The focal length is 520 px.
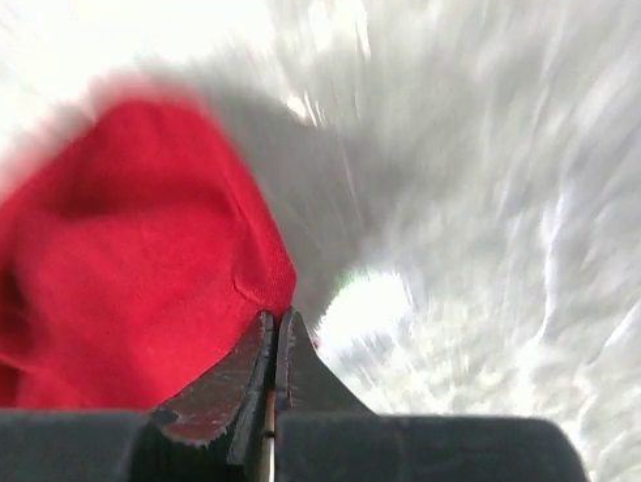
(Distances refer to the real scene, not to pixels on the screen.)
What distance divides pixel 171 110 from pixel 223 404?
194mm

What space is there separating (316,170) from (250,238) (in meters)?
0.045

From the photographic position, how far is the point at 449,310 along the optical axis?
0.801 ft

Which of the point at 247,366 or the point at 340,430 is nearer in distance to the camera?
the point at 340,430

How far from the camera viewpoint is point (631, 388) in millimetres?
234

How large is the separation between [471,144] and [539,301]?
3.02 inches

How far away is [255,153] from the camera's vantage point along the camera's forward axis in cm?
24.7

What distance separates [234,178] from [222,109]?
0.039 metres

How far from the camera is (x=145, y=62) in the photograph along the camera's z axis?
0.814 ft

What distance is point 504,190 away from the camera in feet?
0.736

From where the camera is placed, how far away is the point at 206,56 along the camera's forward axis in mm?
240

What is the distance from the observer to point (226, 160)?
234 millimetres

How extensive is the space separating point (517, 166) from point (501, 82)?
0.115ft

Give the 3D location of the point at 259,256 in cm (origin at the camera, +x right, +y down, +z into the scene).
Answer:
(-2.7, 0.7, 22.7)

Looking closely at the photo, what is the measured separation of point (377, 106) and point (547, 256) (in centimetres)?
9.9

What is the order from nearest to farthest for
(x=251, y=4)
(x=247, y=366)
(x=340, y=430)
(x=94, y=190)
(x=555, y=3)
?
(x=340, y=430) → (x=247, y=366) → (x=555, y=3) → (x=251, y=4) → (x=94, y=190)

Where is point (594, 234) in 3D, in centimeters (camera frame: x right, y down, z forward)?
(11.5, -0.3, 22.1)

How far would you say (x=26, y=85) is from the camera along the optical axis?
26.7 centimetres

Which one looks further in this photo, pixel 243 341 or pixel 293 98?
pixel 293 98

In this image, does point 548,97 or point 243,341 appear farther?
point 548,97

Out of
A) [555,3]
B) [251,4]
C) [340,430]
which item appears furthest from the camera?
[251,4]

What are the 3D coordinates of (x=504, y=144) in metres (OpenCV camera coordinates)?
(0.077, -0.040, 0.220)

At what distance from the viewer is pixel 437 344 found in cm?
25.0
